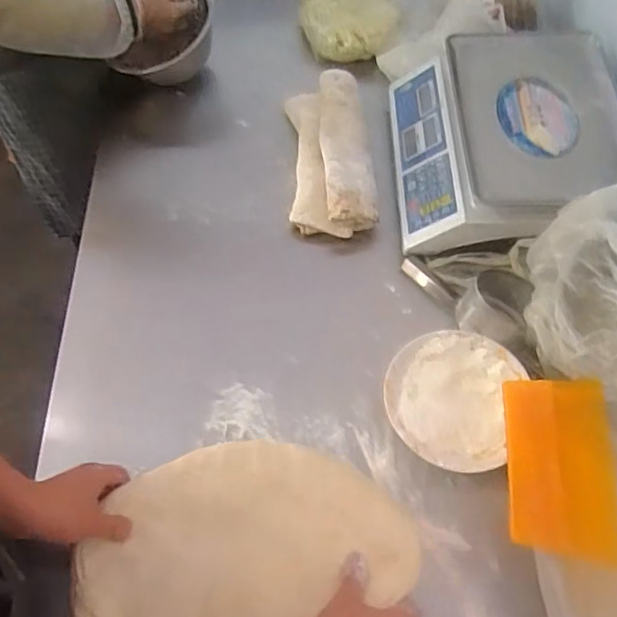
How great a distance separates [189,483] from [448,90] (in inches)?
25.47

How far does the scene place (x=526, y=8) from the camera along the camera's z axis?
2.879 feet

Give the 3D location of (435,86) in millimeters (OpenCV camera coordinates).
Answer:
(188, -327, 902)

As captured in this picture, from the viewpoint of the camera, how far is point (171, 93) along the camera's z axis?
41.22 inches

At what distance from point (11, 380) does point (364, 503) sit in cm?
122.5

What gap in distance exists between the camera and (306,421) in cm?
74.4

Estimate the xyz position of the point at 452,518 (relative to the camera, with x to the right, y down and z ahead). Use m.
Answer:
(0.159, 0.233, 0.677)

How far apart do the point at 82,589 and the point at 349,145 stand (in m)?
0.67

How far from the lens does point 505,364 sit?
2.330ft

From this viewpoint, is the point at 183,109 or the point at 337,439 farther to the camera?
the point at 183,109

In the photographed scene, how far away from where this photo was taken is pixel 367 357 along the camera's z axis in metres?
0.81

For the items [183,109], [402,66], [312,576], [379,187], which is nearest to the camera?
[312,576]

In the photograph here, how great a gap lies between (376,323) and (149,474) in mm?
346

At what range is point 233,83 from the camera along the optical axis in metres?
1.08

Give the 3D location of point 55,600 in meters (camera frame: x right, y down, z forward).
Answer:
(-0.266, 0.307, 0.642)

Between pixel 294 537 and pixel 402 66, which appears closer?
pixel 294 537

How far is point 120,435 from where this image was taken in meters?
0.98

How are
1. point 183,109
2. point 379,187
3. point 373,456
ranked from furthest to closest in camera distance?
point 183,109, point 379,187, point 373,456

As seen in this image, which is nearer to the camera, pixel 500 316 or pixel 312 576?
pixel 312 576

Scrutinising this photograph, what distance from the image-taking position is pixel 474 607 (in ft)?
2.10

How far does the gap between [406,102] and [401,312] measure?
13.14 inches

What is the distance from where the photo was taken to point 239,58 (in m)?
1.08

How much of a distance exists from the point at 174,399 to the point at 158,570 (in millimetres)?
382
